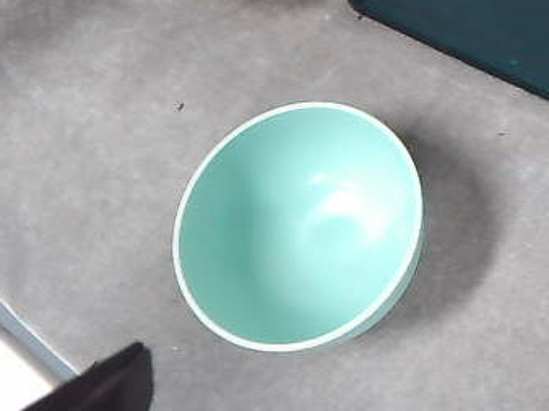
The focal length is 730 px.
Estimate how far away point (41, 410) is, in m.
0.097
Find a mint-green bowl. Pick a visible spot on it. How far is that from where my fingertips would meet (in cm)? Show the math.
Where the fingertips would meet: pixel (385, 363), depth ≈ 12.3 cm
Mint-green bowl: pixel (296, 239), depth ≈ 38.5 cm
Ahead = object depth - fingertip depth = 38.5 - 12.3 = 26.2 cm
Right of the fingertips ≈ -4.5 cm
Down from the fingertips ≈ -0.2 cm
Total distance = √(ahead² + right² + down²) = √(26.2² + (-4.5)² + (-0.2)²) = 26.6 cm
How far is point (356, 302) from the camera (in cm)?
35.9
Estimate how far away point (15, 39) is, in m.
0.516
